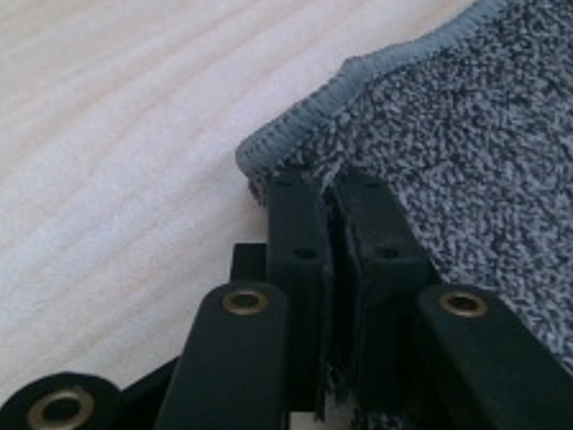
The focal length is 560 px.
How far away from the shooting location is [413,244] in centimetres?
8.0

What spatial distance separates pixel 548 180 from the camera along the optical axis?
109 mm

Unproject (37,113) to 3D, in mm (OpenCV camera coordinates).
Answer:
(-60, -24, 131)

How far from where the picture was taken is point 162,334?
4.52 inches

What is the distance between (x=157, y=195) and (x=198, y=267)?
19 millimetres

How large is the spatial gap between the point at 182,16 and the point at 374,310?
100mm

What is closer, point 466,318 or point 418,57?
point 466,318

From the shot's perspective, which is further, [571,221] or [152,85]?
[152,85]

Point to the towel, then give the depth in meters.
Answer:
(564, 177), 0.109 meters

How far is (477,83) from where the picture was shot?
114mm

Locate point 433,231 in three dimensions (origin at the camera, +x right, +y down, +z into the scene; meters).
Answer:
(0.027, 0.003, 0.105)

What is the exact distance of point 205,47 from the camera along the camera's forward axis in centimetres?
13.9

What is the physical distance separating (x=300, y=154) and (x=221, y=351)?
4.8 cm

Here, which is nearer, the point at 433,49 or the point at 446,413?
the point at 446,413

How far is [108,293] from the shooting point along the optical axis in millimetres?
117

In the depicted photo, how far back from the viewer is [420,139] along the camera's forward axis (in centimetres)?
11.0

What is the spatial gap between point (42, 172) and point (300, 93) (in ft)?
0.21

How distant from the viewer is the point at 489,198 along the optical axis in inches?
4.22
